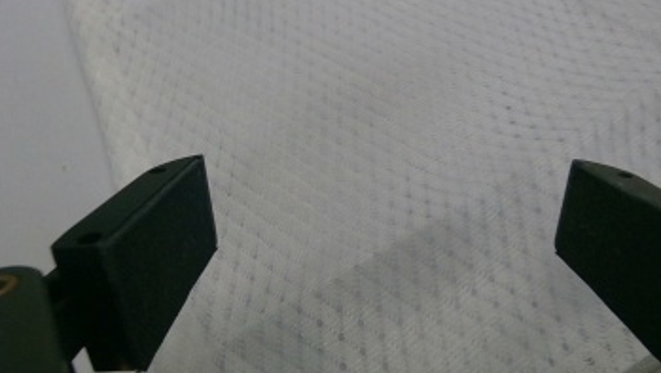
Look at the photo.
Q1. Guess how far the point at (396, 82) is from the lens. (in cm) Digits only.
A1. 17.0

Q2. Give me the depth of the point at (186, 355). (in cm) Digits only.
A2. 13.4

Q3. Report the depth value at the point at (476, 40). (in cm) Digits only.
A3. 17.5

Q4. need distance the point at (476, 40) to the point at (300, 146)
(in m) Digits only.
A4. 0.090

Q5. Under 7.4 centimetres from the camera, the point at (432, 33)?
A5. no

